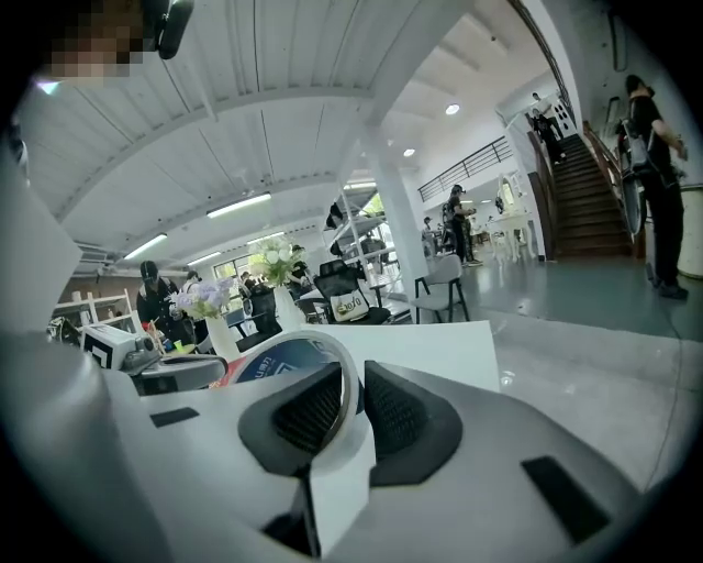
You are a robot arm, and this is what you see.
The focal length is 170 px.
which of the spot at pixel (279, 251) and the spot at pixel (314, 327) does the camera see from farther away
Reply in plain English.
Ranking the spot at pixel (279, 251) and the spot at pixel (314, 327) by depth, the farther comes out as the spot at pixel (314, 327).
